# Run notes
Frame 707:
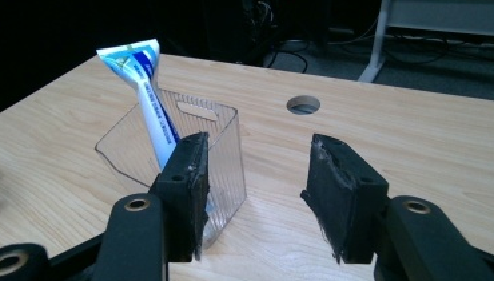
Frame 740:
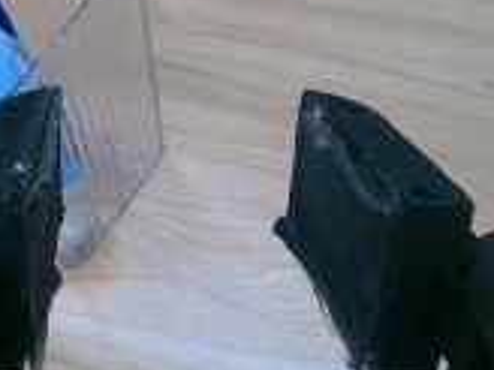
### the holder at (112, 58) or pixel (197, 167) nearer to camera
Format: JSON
{"result": "holder at (112, 58)"}

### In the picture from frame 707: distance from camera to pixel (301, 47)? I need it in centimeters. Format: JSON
{"result_cm": 195.9}

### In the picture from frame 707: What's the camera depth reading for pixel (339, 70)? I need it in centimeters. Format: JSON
{"result_cm": 169.3}

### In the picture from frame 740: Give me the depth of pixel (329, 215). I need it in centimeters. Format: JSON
{"result_cm": 9.5}

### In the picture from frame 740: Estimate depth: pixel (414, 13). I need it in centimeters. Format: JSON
{"result_cm": 37.1}

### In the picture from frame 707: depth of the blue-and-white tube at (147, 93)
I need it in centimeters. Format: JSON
{"result_cm": 25.6}

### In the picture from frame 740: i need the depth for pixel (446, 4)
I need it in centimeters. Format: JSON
{"result_cm": 37.4}

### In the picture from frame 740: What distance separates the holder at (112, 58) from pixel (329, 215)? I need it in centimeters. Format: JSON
{"result_cm": 16.3}

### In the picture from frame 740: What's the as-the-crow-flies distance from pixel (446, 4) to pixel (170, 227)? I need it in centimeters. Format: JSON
{"result_cm": 20.2}

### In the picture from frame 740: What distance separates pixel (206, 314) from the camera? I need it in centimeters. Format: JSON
{"result_cm": 26.2}

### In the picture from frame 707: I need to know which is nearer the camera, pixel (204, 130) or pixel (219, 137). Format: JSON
{"result": "pixel (219, 137)"}

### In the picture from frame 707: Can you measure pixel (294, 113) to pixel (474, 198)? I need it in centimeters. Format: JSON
{"result_cm": 23.4}

